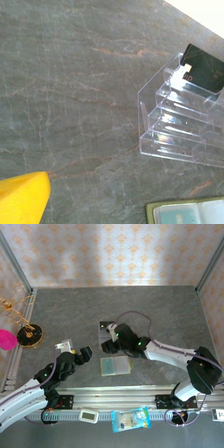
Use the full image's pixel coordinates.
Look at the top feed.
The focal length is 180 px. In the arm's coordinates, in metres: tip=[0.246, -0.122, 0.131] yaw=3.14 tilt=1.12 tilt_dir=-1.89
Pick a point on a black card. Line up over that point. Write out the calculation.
Black card: pixel (206, 73)
Going straight down, the gripper lands at: (72, 204)
Error right in the picture ≈ 0.127 m
Error up in the picture ≈ 0.159 m
Picture right, in the arm's axes = (cos(yaw), sin(yaw)) = (cos(3.14), sin(3.14)) = (-1.000, 0.002)
Picture up, in the arm's axes = (-sin(yaw), cos(yaw)) = (-0.002, -1.000)
Move = error right × picture right + error up × picture up = 0.127 × (-1.000, 0.002) + 0.159 × (-0.002, -1.000) = (-0.127, -0.159) m
New position = tip + move = (0.246, -0.122) + (-0.127, -0.159) = (0.119, -0.281) m
Length of the move = √((-0.127)² + (-0.159)²) = 0.203 m
Already lined up (within 0.02 m)? 0.203 ≥ 0.02, so no
